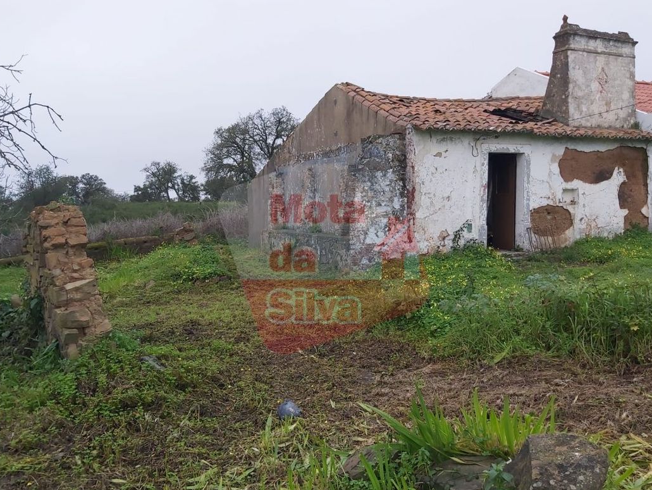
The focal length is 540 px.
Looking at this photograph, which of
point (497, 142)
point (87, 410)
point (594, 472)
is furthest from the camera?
point (497, 142)

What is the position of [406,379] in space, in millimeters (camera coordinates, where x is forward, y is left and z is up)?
(4659, -697, -1157)

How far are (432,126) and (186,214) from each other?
10.8 metres

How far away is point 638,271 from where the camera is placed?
26.5ft

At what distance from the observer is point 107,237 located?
48.5 ft

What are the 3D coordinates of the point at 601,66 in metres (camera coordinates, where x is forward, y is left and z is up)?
(11.77, -5.96, 3.85)

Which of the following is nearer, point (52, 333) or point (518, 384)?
point (518, 384)

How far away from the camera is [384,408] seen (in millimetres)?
4014

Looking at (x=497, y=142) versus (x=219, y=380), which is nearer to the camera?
(x=219, y=380)

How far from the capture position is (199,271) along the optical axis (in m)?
10.2

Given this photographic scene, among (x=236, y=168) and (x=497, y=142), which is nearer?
(x=497, y=142)

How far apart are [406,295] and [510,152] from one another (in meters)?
5.65

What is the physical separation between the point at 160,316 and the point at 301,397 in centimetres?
360

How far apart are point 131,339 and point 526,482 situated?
12.6 feet

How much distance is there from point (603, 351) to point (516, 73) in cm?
1372

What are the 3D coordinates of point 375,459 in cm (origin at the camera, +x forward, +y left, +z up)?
(295, -27, -117)

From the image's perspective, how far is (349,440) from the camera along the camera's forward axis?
3518 millimetres

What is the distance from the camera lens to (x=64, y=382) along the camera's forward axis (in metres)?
4.12

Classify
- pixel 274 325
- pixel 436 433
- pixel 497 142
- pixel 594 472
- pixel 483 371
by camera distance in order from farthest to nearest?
pixel 497 142 → pixel 274 325 → pixel 483 371 → pixel 436 433 → pixel 594 472

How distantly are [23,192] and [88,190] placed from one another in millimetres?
17543

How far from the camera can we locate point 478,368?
15.4 feet

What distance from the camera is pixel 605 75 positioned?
38.7 ft

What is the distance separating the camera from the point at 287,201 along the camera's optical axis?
14254mm
